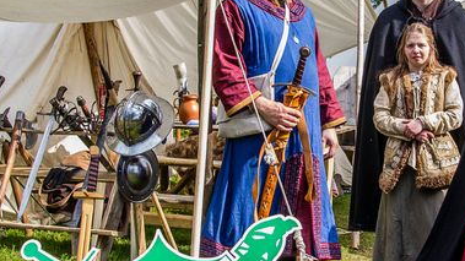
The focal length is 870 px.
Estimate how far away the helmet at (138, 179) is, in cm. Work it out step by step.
Endpoints: (138, 154), (138, 202)
Actual size ≈ 17.0 cm
Size in pixels = 202 - 154 = 48 px
Depth = focal length * actual size / size in pixels = 870 * 17.0 / 48 = 308.1 cm
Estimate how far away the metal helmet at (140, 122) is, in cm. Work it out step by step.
Endpoints: (139, 89), (139, 154)
Actual size ≈ 21.9 cm
Size in pixels = 154 - 89 = 65 px
Depth = focal length * actual size / size in pixels = 870 * 21.9 / 65 = 293.1 cm
